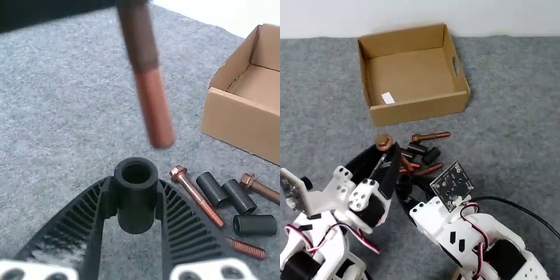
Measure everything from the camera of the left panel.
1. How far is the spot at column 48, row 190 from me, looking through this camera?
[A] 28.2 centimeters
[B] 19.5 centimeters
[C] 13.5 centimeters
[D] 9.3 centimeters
A
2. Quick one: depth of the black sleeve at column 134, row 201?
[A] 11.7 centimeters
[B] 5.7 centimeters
A
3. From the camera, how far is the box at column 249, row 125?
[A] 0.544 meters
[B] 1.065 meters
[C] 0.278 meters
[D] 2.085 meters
C
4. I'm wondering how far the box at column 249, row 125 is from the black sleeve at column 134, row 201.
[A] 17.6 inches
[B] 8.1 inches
B
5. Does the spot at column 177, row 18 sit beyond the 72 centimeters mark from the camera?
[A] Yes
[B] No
B
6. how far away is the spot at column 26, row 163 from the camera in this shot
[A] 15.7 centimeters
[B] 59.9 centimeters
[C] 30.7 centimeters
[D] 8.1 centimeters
C
